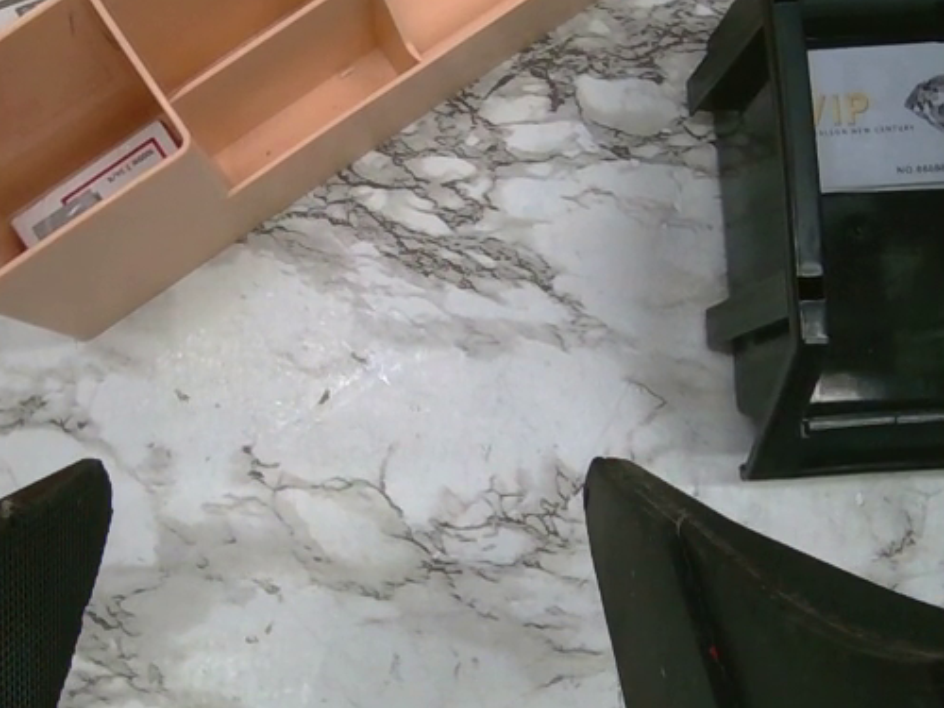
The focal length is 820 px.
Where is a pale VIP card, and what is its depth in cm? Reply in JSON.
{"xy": [888, 89], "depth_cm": 31.0}
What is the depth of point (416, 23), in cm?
29.9
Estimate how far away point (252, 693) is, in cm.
30.5
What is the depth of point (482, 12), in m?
0.299
